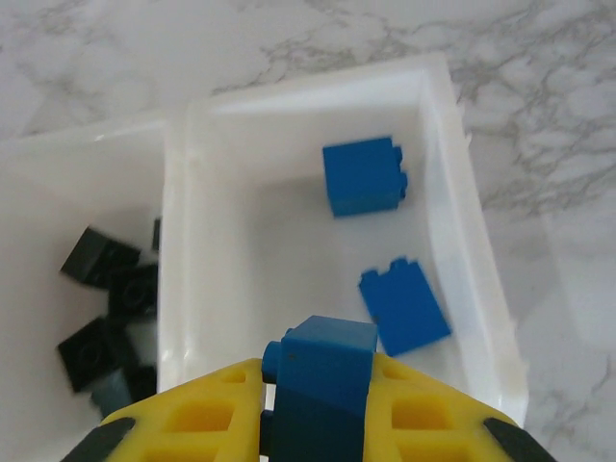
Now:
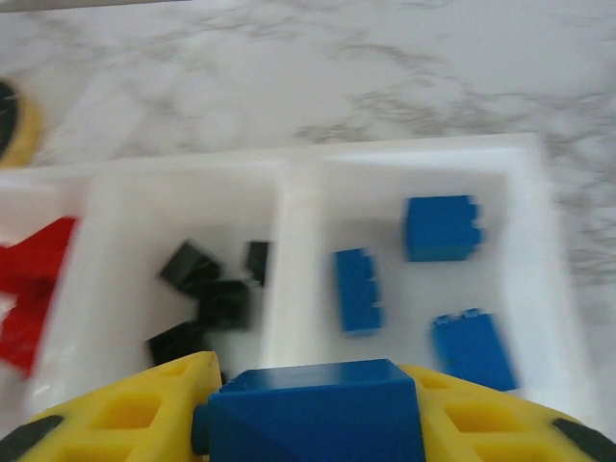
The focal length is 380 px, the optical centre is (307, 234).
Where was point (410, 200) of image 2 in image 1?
[324, 150]
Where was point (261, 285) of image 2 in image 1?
hidden
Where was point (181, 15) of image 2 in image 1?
out of view
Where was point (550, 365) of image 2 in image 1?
[471, 308]
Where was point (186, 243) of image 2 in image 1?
[88, 231]
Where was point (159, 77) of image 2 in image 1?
[55, 54]
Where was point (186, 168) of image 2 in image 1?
[62, 145]
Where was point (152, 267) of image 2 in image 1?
[56, 261]
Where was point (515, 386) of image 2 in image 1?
[449, 336]
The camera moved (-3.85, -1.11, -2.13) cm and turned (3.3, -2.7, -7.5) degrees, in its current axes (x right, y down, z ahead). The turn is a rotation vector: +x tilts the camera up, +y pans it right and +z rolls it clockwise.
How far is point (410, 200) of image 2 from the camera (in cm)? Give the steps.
Same point in image 1: (324, 150)
Lens distortion: small
Without the rotation = (324, 150) rotated by (-3.3, 2.7, 7.5) degrees = (351, 176)
Shift in x = 351 - 410 = -59 px
Pixels from centre = 351 - 307 = 44 px
Depth = (focal length × move right - pixels from centre × move ahead) / shift = (380 × (-3.85) - 44 × (-2.13)) / (-59) = (-1463 - (-93.72)) / (-59) = -1369.28 / (-59) = 23.2 cm
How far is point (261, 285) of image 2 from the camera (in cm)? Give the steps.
Same point in image 1: hidden, so can't triangulate
Depth by eye ≈ 25.7 cm
